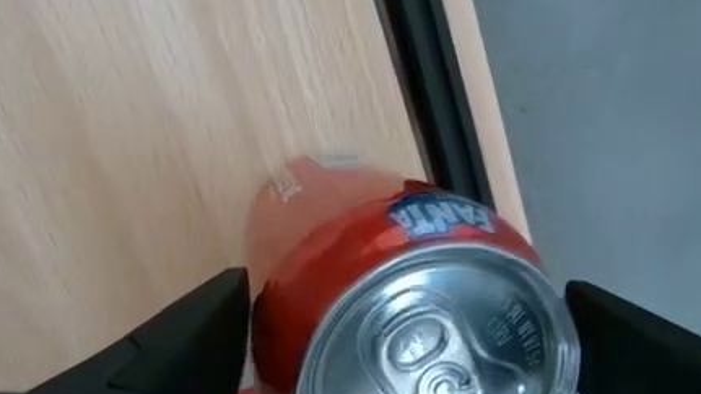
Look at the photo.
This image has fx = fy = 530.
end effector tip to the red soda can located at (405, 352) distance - 0.7 in.
